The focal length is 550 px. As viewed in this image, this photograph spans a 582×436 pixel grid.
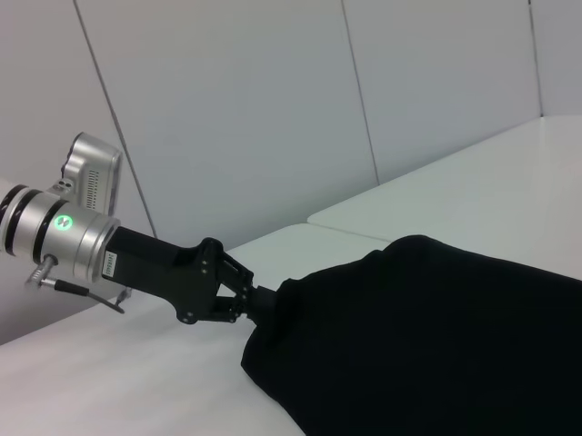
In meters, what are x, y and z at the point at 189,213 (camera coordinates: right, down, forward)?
(-0.164, -0.011, 0.846)

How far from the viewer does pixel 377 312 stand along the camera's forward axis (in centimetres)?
50.7

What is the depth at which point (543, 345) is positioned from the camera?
400 mm

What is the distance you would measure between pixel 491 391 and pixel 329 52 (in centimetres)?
66.8

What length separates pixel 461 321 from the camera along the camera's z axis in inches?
18.02

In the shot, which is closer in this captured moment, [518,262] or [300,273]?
[518,262]

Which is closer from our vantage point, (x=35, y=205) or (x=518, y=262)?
(x=35, y=205)

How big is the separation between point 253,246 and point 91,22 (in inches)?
14.73

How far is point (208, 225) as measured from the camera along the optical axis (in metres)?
0.862

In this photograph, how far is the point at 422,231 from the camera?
2.255ft

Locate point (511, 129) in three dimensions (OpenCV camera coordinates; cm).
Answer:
(42.5, -17.9, 109.9)

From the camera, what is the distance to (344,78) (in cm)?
92.5

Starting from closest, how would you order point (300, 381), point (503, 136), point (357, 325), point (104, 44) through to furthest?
point (300, 381), point (357, 325), point (104, 44), point (503, 136)

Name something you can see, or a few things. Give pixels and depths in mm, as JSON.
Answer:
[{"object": "black shirt", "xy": [428, 336], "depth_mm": 448}]

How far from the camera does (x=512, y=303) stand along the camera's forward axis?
1.527ft

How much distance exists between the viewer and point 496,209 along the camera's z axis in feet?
2.274

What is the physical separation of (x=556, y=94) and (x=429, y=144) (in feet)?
0.916

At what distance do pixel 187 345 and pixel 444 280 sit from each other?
0.260 metres
